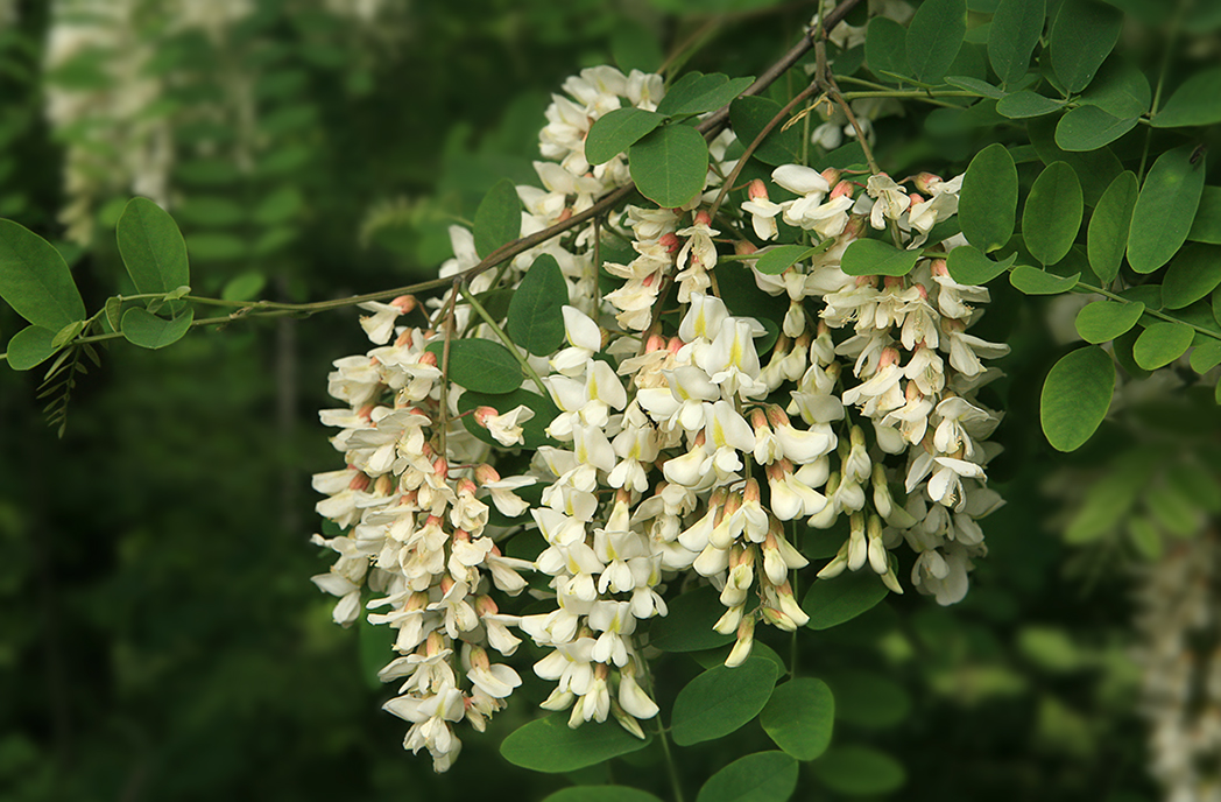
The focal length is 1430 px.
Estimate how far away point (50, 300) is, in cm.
43.6
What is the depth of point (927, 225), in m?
0.382
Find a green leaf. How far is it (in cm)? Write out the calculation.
Pixel: (566, 745)
Edges: (501, 748), (651, 738)
Size in pixels = sqrt((651 - 501)^2 + (748 - 738)^2) = 150 px
Actual size: about 4.4 cm
Distance from the camera = focal length * actual size / size in pixels = 1430 * 4.4 / 150 = 41.9 cm
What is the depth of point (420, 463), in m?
0.407
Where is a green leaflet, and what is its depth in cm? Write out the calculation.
Pixel: (1165, 209)
Edges: (1141, 272), (1190, 146)
Size in pixels = sqrt((1190 - 1141)^2 + (272 - 146)^2) = 135 px
Actual size: about 3.8 cm
Distance from the camera = focal length * actual size / size in pixels = 1430 * 3.8 / 135 = 40.3 cm
